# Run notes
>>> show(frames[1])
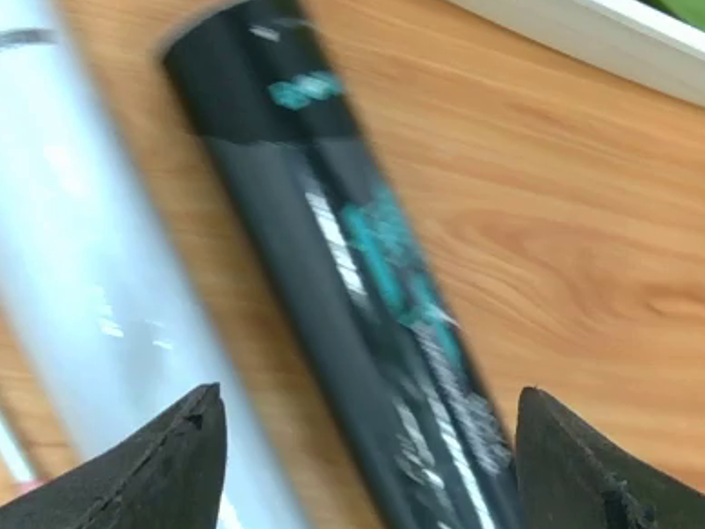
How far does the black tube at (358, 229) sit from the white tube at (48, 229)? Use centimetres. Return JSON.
{"answer_cm": 10.8}
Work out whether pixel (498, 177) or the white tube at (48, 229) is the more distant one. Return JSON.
{"answer": "pixel (498, 177)"}
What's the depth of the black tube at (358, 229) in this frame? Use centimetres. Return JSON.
{"answer_cm": 29.5}
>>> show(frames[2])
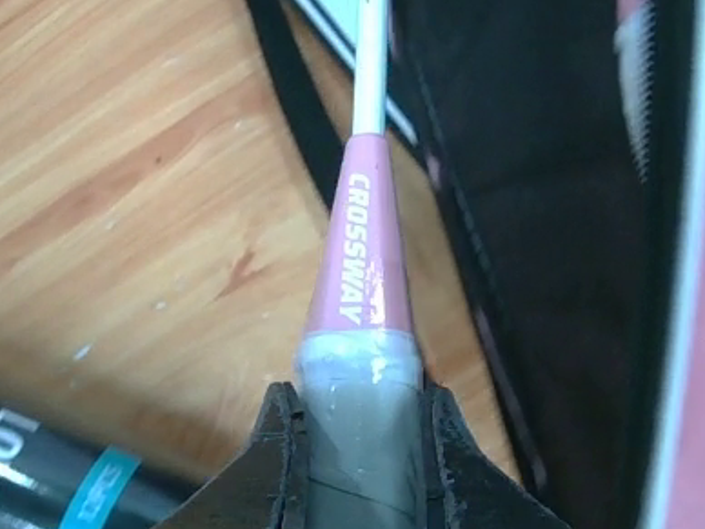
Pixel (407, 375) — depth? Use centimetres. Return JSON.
{"answer_cm": 12.7}
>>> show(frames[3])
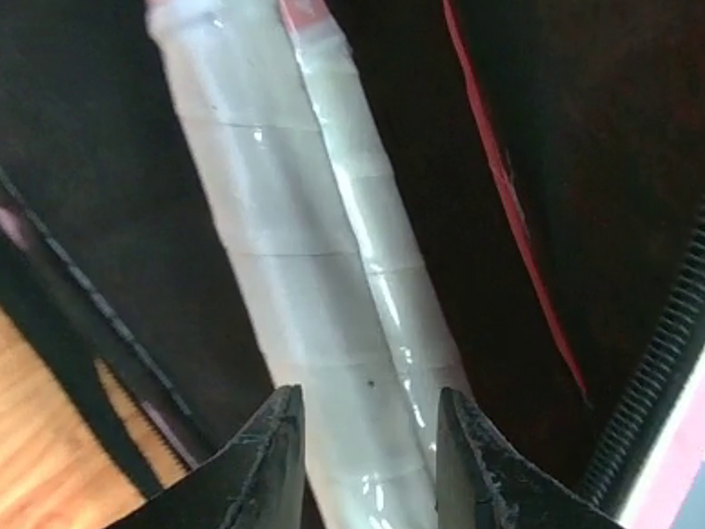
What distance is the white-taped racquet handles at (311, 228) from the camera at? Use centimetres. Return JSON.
{"answer_cm": 16.9}
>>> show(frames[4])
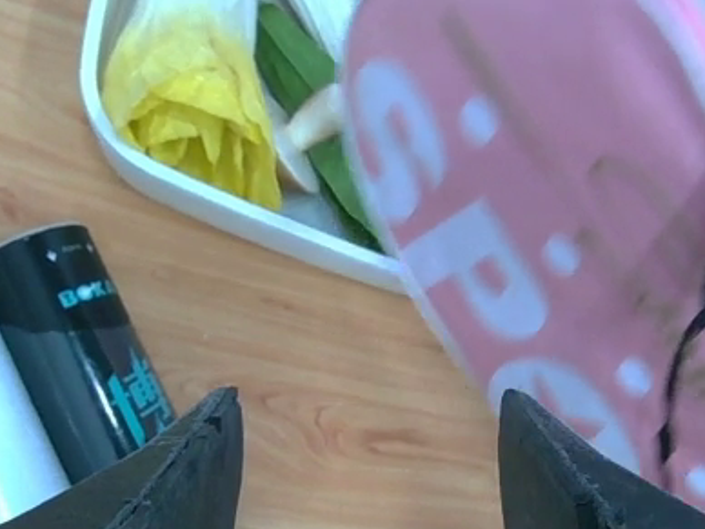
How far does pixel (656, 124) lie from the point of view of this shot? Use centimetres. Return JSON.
{"answer_cm": 27.8}
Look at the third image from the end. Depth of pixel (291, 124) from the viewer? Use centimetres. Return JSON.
{"answer_cm": 33.2}
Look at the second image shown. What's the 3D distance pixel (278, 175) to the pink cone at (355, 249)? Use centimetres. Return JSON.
{"answer_cm": 20.2}
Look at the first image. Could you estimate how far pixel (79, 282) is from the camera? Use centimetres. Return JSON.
{"answer_cm": 26.7}
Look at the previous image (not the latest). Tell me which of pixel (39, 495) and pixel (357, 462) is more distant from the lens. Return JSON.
{"answer": "pixel (39, 495)"}
